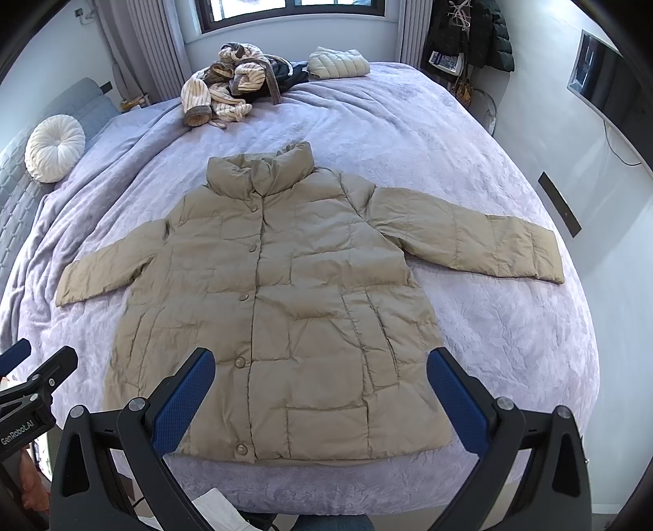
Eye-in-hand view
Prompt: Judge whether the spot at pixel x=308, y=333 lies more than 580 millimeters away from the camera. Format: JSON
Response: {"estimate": false}

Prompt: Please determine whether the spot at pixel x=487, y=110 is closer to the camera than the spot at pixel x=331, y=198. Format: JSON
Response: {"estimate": false}

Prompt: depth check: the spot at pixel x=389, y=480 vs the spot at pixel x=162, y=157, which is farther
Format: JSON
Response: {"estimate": "spot at pixel x=162, y=157"}

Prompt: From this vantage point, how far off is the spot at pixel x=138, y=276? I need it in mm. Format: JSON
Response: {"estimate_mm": 412}

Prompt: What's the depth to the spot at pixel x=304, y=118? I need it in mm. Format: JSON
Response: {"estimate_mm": 759}

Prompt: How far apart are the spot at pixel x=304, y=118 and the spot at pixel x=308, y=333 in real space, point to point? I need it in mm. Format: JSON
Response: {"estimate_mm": 759}

